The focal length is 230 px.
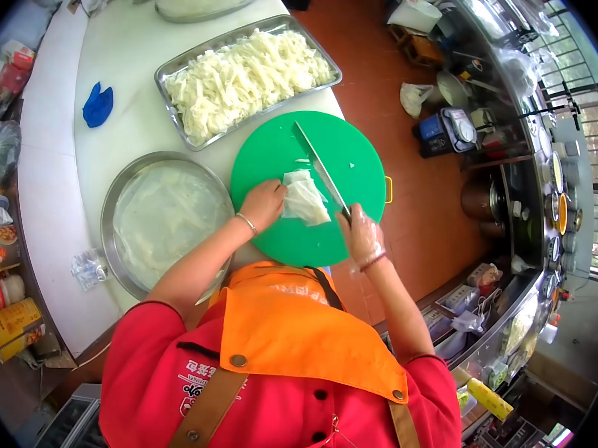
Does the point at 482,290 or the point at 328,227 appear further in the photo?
the point at 482,290

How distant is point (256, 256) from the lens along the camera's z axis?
574mm

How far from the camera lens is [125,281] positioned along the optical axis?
0.525 metres

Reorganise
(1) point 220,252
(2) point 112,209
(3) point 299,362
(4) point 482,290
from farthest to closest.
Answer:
(4) point 482,290 > (2) point 112,209 > (1) point 220,252 > (3) point 299,362

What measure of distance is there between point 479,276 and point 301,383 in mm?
1868

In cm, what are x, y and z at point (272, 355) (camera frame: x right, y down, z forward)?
(-2.4, 12.2, 18.7)

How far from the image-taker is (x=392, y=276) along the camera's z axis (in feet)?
1.353

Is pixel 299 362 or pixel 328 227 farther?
pixel 328 227

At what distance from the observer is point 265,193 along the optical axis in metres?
0.485

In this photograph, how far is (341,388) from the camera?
184mm

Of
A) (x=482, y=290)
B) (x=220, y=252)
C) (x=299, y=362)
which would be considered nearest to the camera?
(x=299, y=362)

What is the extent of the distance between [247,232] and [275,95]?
0.388 meters

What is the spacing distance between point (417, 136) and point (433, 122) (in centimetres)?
18.2

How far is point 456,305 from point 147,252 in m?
1.866

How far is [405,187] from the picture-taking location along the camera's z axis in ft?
4.811

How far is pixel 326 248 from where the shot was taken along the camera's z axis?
59.4 cm

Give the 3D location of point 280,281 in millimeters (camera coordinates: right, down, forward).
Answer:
(-36, 109, 428)

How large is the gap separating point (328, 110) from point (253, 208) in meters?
0.375

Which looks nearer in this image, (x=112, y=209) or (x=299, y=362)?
(x=299, y=362)

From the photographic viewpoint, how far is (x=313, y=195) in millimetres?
572

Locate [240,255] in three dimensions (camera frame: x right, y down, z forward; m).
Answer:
(-0.145, 0.079, 0.555)

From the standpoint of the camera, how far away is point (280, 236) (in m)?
0.579

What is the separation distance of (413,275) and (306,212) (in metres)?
1.307
